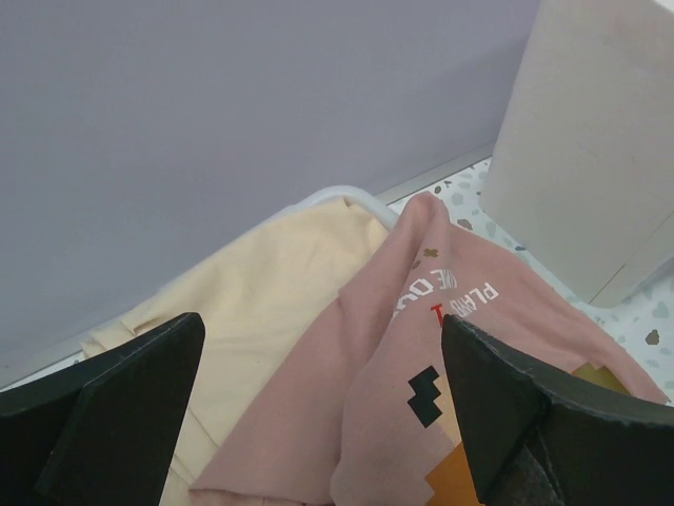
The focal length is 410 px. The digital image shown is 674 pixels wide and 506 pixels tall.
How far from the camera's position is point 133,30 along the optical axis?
0.889 feet

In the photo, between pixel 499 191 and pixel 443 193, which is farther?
pixel 443 193

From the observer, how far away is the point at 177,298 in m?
0.299

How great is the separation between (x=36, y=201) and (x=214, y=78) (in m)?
0.174

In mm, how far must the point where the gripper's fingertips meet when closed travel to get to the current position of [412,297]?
97

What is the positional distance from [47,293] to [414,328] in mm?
375

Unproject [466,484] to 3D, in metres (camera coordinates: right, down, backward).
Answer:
(0.053, 0.098, -0.176)

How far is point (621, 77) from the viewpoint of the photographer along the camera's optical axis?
291mm

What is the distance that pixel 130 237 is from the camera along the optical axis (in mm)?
398

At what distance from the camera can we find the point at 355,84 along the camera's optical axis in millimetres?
396

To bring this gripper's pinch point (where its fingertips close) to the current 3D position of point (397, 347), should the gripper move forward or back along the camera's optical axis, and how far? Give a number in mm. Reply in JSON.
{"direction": "forward", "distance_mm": 61}

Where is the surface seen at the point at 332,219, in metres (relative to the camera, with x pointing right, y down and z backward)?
(-0.010, -0.032, -0.360)

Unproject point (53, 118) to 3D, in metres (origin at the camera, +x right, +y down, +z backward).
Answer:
(-0.205, -0.097, -0.287)

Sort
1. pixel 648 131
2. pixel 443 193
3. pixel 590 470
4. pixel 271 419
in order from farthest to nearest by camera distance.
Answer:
pixel 443 193 → pixel 648 131 → pixel 271 419 → pixel 590 470

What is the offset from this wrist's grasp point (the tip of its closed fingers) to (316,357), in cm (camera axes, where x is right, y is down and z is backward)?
(-0.9, 3.8, -10.4)

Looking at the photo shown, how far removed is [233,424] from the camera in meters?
0.248

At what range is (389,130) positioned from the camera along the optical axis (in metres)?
0.467

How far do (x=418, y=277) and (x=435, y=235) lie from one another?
0.050 metres

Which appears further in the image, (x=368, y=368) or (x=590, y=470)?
(x=368, y=368)

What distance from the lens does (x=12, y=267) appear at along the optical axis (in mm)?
359

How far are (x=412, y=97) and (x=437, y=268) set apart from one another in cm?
26.3

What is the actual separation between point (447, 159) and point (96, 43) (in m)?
0.425

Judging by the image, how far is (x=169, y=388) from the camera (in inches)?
4.68

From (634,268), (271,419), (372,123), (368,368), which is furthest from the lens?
(372,123)

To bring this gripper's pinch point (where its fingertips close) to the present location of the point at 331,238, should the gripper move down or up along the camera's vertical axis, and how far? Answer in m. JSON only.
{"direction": "up", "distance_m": 0.040}

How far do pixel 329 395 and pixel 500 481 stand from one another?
5.77 inches

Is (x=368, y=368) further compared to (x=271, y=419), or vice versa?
(x=271, y=419)
